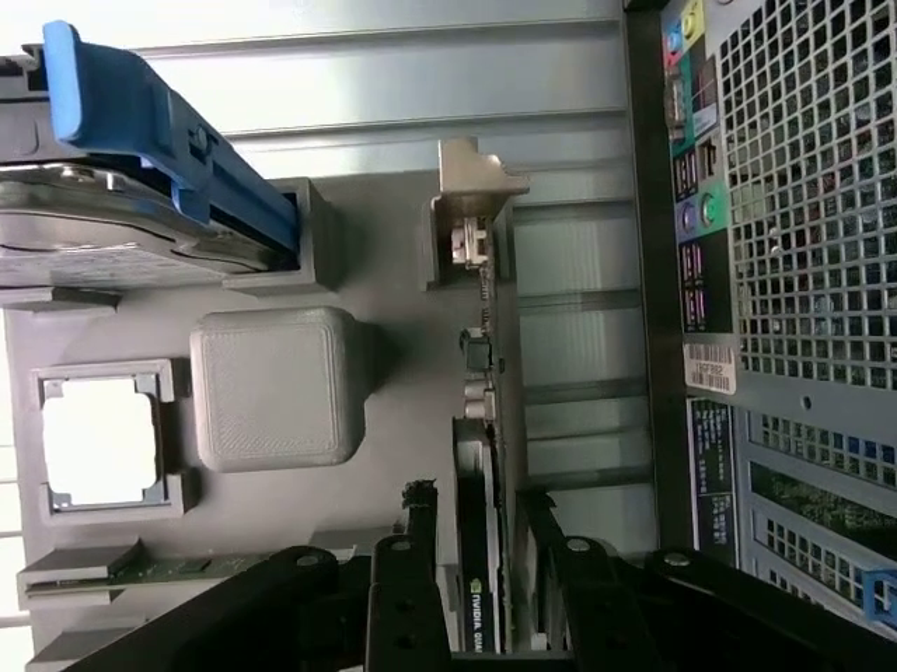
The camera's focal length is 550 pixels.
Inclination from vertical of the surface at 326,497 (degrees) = 88
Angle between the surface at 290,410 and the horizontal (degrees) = 1
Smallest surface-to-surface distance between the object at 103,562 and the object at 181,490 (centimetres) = 1.0
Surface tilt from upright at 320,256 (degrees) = 4
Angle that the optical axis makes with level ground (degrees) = 89
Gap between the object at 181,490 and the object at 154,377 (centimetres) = 3.0
